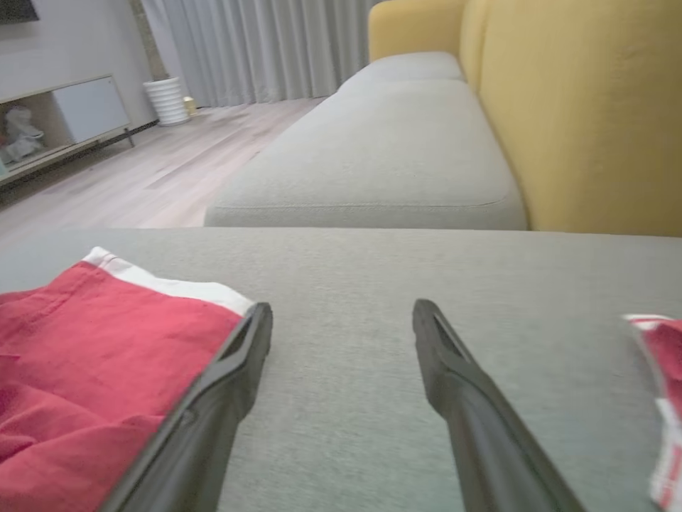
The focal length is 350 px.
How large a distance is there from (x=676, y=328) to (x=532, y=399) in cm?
7.8

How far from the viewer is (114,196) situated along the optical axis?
1.776m

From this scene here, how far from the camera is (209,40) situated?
11.694 feet

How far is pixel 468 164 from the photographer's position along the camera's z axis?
0.607m

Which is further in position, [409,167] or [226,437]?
[409,167]

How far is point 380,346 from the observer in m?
0.236

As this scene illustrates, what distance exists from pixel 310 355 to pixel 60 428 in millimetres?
140

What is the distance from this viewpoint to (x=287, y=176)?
64.2cm

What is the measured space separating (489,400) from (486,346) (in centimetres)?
17.1

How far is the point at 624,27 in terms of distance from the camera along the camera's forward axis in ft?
1.186

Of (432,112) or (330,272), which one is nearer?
(330,272)

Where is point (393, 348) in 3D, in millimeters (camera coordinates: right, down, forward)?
(36, 63, 232)

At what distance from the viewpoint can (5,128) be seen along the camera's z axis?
6.614ft

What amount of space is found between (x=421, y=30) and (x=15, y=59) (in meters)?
2.580

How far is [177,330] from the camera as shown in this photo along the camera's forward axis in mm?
206

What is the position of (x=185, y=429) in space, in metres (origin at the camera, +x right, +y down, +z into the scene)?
(-0.029, 0.032, 0.062)

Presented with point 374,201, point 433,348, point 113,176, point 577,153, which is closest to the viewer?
point 433,348

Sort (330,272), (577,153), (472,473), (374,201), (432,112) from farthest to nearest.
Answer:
1. (432,112)
2. (374,201)
3. (577,153)
4. (330,272)
5. (472,473)

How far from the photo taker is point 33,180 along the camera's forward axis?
224.1 centimetres

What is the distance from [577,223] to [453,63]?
5.732ft

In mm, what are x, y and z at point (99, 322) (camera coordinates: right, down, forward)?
(-153, 42, 215)

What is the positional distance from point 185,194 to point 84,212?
18.60 inches

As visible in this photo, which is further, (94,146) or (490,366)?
(94,146)
